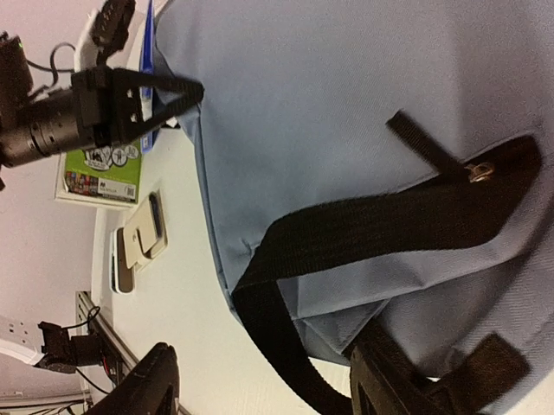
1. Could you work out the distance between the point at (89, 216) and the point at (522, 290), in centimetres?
Approx. 75.5 cm
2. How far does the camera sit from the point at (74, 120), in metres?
Approx. 0.203 m
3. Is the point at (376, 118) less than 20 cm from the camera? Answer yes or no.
Yes
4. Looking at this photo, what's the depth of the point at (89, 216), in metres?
Approx. 0.622 m
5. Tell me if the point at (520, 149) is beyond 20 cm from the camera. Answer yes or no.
No
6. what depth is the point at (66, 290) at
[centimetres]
Approx. 58.5 cm
